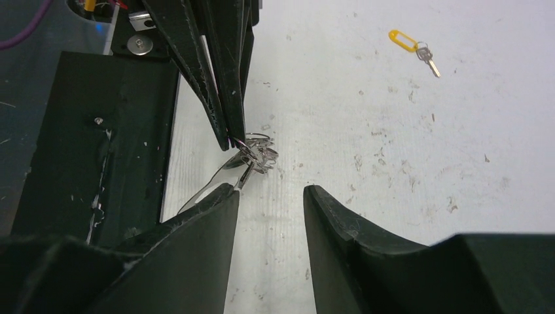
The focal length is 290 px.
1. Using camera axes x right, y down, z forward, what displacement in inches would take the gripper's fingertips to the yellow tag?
7.6, -7.8, 11.2
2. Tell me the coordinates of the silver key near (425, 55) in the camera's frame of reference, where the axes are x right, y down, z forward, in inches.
9.0, -6.1, 17.0
